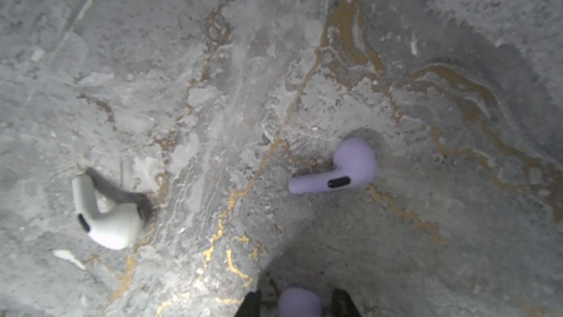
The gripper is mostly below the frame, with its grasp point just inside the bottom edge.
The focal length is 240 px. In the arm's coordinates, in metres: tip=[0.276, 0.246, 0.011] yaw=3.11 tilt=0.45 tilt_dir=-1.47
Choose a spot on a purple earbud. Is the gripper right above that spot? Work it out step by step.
Purple earbud: at (298, 311)
Where the gripper would land: (292, 305)
Error right in the picture ≈ 0.002 m
Error up in the picture ≈ 0.002 m
Picture right, in the arm's axes = (cos(yaw), sin(yaw)) = (cos(3.11), sin(3.11)) = (-1.000, 0.032)
Picture up, in the arm's axes = (-sin(yaw), cos(yaw)) = (-0.032, -1.000)
Move = error right · picture right + error up · picture up = 0.002 · (-1.000, 0.032) + 0.002 · (-0.032, -1.000) = (-0.002, -0.002) m
Target = tip + move = (0.276, 0.246) + (-0.002, -0.002) = (0.274, 0.244) m
Length of the move = √((-0.002)² + (-0.002)²) = 0.003 m
Lined up (within 0.02 m)? 0.003 < 0.02, so yes
